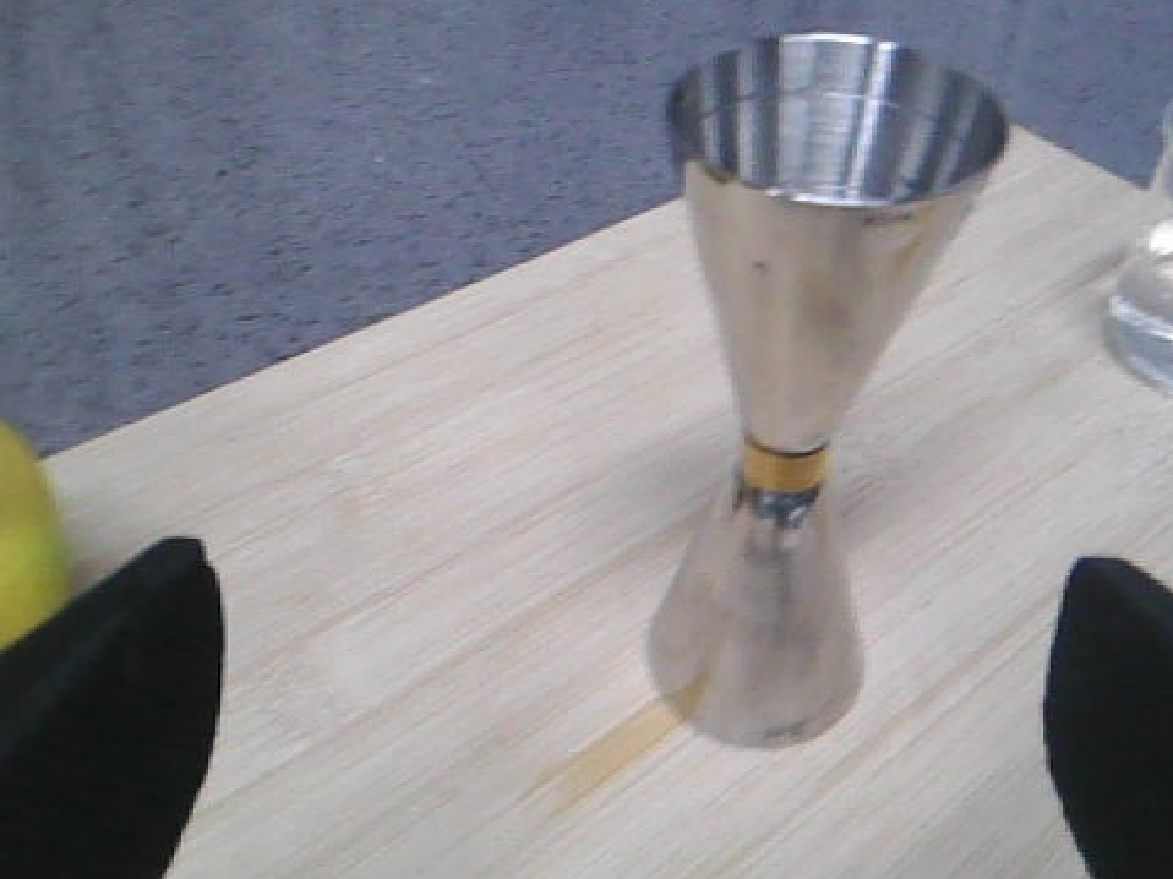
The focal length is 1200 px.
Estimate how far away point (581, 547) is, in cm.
24.9
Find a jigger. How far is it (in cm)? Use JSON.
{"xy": [833, 155], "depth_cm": 18.8}
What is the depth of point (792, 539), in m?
0.21
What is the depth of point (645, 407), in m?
0.28
